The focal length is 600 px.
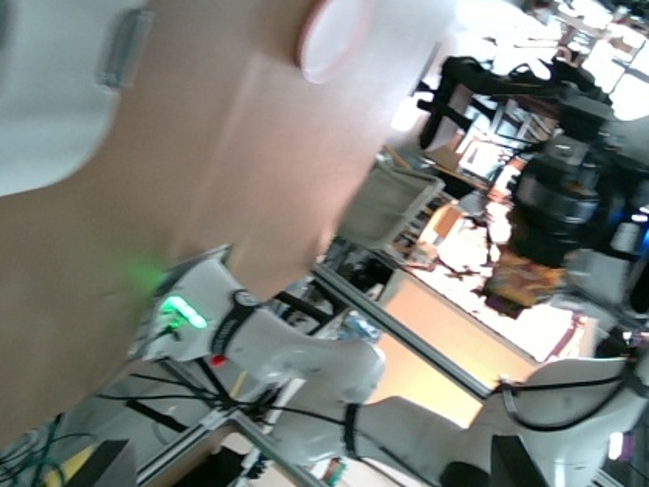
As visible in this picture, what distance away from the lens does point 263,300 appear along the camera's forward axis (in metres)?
1.602

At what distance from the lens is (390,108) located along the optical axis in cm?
153.6

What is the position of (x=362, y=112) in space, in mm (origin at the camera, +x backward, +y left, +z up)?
(-1378, -89, 306)

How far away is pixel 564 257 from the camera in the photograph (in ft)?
1.401

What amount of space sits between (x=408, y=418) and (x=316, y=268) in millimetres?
997

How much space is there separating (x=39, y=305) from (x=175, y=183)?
249 millimetres

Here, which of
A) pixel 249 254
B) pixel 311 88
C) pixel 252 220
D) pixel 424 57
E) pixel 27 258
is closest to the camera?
pixel 27 258

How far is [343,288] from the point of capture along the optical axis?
1.879 meters

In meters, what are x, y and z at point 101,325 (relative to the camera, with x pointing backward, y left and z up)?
(-0.979, 0.355, -0.130)

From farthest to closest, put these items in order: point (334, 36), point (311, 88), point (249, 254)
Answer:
point (249, 254)
point (311, 88)
point (334, 36)

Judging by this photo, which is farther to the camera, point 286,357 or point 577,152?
point 286,357

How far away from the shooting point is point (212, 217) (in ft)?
3.529

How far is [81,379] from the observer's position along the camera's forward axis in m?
1.037

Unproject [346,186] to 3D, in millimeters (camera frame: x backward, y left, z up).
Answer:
(-1625, -62, 156)

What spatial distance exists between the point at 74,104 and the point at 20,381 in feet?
1.952

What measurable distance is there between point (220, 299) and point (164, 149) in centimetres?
35.1

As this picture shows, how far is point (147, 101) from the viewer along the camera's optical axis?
0.741 m

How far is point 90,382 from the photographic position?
1.072 m

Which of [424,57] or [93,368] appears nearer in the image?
[93,368]

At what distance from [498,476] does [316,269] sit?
170.2 cm

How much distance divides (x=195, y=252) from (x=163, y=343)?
0.190 meters

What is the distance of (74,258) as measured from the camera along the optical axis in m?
0.818

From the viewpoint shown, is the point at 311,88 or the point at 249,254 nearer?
the point at 311,88
